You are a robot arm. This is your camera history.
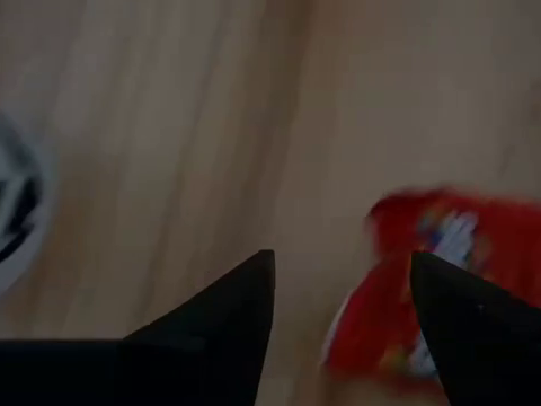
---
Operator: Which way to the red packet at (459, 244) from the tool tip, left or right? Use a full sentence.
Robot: To center on the red packet at (459, 244), the arm must translate right.
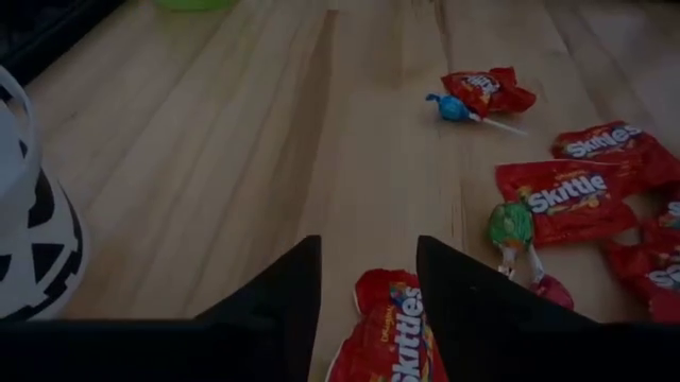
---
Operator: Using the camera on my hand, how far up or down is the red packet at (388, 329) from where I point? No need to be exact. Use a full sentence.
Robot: According to the wrist camera, the red packet at (388, 329) sits relative to the claw's center line at 7 cm down.
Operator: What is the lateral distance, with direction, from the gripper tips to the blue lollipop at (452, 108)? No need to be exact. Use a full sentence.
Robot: Measured left/right from the fingertips, the blue lollipop at (452, 108) sits 8 cm right.
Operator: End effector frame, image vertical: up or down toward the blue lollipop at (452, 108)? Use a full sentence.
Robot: Going by the hand-eye camera, the hand must shift toward the blue lollipop at (452, 108) up.
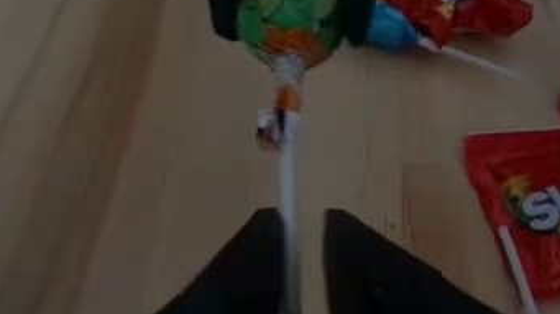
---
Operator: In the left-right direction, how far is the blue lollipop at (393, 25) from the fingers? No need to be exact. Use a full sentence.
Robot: Seen from the wrist camera, the blue lollipop at (393, 25) is offset from the fingertips by 5 cm right.
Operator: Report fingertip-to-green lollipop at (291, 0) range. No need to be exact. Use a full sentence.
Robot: The green lollipop at (291, 0) lies roughly 5 cm from the fingertips.
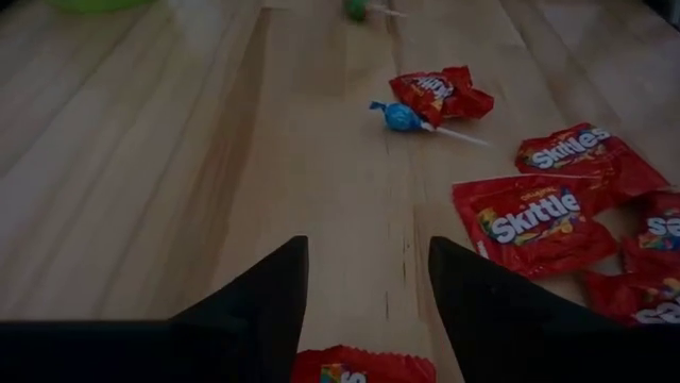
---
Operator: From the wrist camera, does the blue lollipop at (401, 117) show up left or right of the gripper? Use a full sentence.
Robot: Relative to my fingers, the blue lollipop at (401, 117) is on my right.
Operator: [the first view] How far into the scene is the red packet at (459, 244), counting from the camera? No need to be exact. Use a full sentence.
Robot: The camera sees the red packet at (459, 244) at a depth of 13 cm.
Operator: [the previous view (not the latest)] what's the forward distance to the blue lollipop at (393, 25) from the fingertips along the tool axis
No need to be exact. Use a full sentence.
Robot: The approach-axis offset between the TCP and the blue lollipop at (393, 25) is 16 cm.
